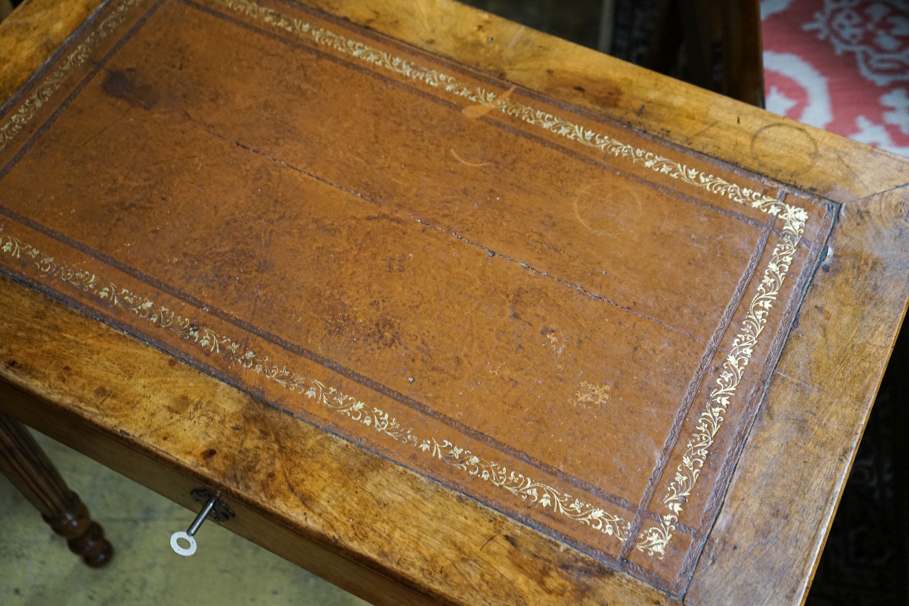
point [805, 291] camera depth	0.736 meters
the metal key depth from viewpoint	0.691 meters
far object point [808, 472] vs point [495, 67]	point [495, 67]
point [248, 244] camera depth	0.736 meters
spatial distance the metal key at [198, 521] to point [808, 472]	0.368 meters
